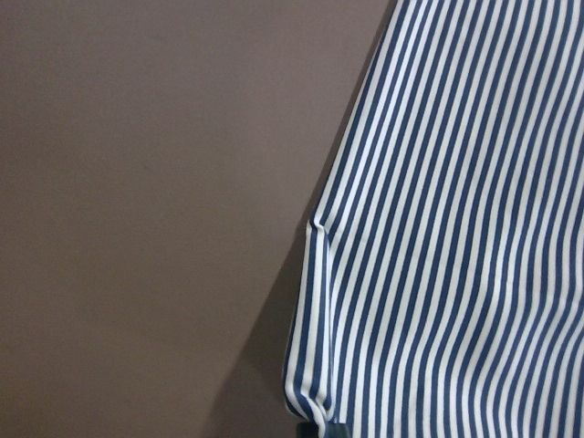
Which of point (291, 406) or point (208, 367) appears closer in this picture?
point (291, 406)

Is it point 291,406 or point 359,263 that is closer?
point 291,406

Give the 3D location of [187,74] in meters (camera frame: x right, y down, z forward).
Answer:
(-0.053, -0.074, 0.213)

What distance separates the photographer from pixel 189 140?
0.689ft

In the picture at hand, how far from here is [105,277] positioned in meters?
0.205

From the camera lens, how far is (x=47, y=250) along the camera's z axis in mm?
206

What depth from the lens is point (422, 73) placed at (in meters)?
0.217

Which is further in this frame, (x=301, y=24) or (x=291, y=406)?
(x=301, y=24)

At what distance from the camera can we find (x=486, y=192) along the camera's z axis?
21.8cm

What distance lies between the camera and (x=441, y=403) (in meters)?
0.206

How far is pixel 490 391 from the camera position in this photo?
8.28 inches

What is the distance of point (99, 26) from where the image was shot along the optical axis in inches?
8.47

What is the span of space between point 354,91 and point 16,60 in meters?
0.171

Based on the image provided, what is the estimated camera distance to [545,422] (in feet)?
0.685

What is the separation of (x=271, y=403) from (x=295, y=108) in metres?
0.143

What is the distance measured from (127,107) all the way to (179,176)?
0.044 m

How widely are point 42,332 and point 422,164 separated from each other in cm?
20.3

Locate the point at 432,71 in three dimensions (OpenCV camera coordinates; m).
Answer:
(0.072, -0.077, 0.218)

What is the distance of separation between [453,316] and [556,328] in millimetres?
53

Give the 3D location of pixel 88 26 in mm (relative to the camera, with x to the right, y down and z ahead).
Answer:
(-104, -100, 215)

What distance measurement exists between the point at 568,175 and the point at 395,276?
105 millimetres
